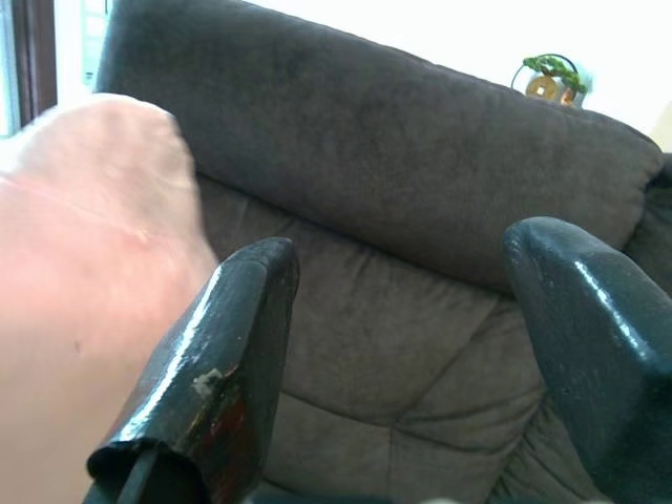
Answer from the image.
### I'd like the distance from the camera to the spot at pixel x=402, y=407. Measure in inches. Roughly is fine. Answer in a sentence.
The range from the camera to the spot at pixel x=402, y=407 is 19 in.

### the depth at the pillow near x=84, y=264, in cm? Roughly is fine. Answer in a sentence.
From the lens, the pillow near x=84, y=264 is about 21 cm away.

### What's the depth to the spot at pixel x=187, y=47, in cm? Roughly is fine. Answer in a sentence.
The spot at pixel x=187, y=47 appears at a camera distance of 46 cm.

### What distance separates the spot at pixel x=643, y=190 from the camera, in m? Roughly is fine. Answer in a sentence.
Along the camera's viewing axis, the spot at pixel x=643, y=190 is 0.43 m out.

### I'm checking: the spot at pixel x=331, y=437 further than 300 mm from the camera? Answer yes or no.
yes

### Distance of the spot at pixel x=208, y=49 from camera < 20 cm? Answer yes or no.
no

